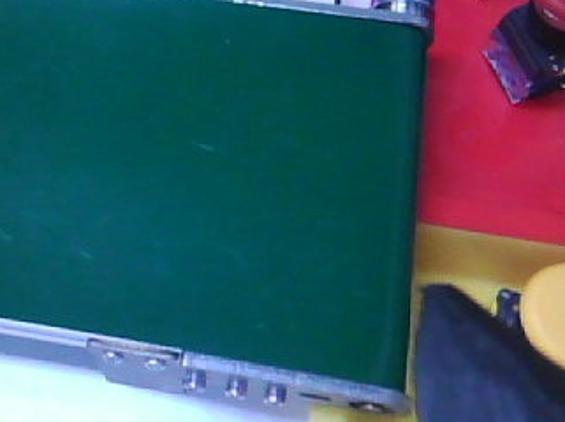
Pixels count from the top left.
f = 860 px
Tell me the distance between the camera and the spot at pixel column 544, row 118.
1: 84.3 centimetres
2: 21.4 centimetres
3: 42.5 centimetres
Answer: 3
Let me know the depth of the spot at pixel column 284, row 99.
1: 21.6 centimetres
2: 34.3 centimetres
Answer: 2
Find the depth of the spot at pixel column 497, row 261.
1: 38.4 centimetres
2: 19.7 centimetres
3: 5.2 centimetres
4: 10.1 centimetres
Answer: 1
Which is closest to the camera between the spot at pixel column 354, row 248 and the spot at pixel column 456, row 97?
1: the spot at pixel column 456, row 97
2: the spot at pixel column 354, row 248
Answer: 2
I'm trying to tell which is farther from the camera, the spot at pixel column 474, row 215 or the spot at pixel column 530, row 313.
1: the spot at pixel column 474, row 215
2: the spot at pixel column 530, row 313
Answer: 1
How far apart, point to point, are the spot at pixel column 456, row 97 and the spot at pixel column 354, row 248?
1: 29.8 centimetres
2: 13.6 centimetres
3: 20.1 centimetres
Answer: 2
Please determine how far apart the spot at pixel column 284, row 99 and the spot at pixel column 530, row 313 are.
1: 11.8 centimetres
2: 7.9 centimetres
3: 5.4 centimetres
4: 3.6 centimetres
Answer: 1
